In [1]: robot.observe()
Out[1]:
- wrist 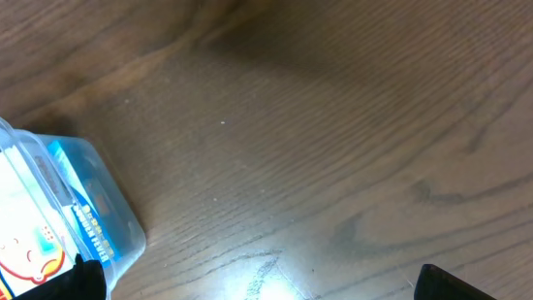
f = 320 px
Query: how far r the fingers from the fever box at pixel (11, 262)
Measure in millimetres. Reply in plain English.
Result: The Euclidean distance from the gripper fingertips to the fever box at pixel (11, 262) is 237 mm.
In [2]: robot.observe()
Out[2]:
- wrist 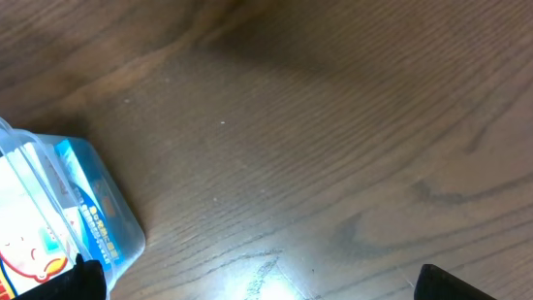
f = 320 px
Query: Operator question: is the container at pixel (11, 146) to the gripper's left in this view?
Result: yes
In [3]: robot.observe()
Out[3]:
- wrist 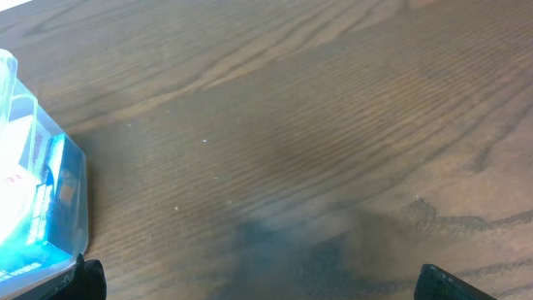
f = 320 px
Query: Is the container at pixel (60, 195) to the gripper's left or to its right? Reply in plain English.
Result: Horizontally, the container at pixel (60, 195) is offset from the gripper to the left.
